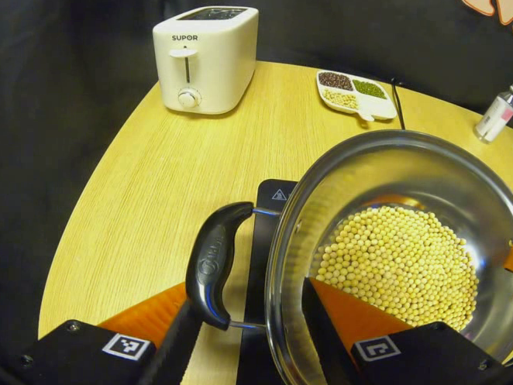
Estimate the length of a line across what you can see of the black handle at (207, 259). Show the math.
Real size ≈ 2.2 cm
Edge pixels: (190, 256), (231, 265)
Apparent size = √((231 − 190)² + (265 − 256)²) = 42 px
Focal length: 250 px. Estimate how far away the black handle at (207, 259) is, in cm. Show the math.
Depth = focal length × real size ÷ apparent size = 250 × 2.2 ÷ 42 = 13.1 cm
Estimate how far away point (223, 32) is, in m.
0.26
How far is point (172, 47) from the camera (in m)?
0.27
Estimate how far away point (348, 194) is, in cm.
19.7
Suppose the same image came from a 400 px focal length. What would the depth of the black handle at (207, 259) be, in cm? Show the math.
Depth = focal length × real size ÷ apparent size = 400 × 2.2 ÷ 42 = 21.0 cm
